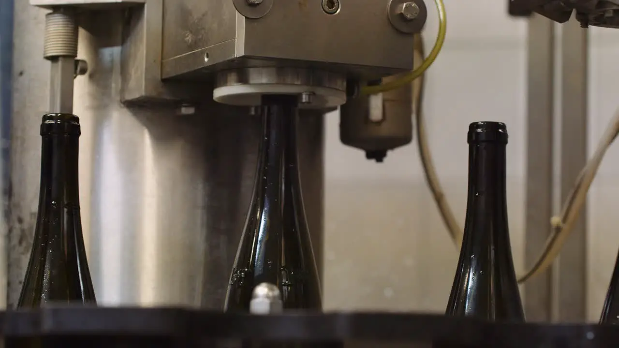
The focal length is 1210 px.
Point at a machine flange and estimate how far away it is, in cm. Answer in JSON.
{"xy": [281, 83], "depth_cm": 86.6}
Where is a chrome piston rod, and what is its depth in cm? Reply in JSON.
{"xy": [61, 58], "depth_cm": 94.5}
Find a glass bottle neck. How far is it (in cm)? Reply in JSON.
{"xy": [487, 180], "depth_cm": 84.0}
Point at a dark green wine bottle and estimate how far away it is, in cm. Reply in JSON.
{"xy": [276, 222], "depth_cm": 92.1}
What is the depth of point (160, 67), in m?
0.949
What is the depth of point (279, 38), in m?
0.843
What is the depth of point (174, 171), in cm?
96.6
